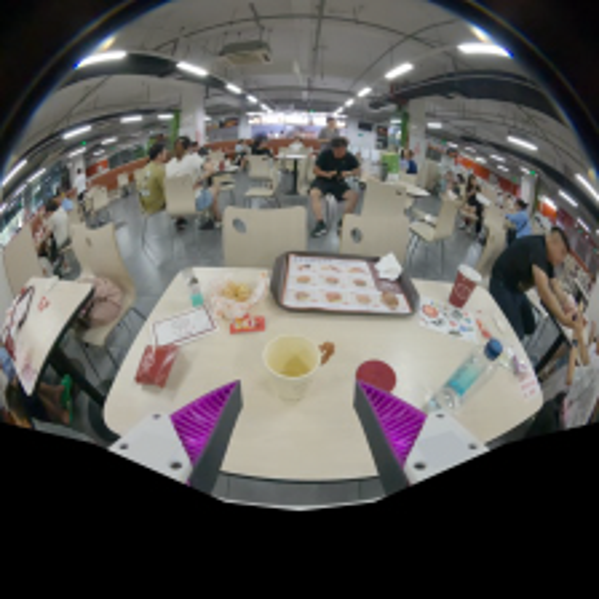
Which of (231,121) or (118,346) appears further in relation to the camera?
(231,121)

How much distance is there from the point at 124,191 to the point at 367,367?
6952mm

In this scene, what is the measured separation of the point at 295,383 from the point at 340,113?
25.505 ft

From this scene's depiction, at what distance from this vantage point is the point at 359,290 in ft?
2.21

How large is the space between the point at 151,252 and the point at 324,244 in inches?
82.12

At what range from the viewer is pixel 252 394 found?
0.41m

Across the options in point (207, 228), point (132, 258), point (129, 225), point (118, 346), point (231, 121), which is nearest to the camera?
point (118, 346)

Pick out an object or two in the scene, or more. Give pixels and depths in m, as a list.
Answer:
- tall red-brown tumbler (461, 284): 0.606 m
- small dark red round cup (375, 378): 0.451 m
- pale yellow cup (298, 359): 0.434 m
- blue-green label (461, 378): 0.302 m
- pale cream bench (322, 423): 0.376 m

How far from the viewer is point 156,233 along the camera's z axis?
277.7cm

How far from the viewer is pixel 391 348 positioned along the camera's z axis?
518 millimetres

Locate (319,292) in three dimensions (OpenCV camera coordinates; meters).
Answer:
(0.052, -0.015, 0.655)

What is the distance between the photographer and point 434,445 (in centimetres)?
6.6

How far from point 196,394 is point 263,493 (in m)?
0.87

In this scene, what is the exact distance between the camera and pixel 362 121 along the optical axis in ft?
17.93

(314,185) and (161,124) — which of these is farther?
(161,124)

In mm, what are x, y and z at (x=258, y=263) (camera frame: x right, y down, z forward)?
(-183, -148, 977)

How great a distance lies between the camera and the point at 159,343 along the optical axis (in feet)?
1.57

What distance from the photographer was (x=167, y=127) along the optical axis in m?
4.62
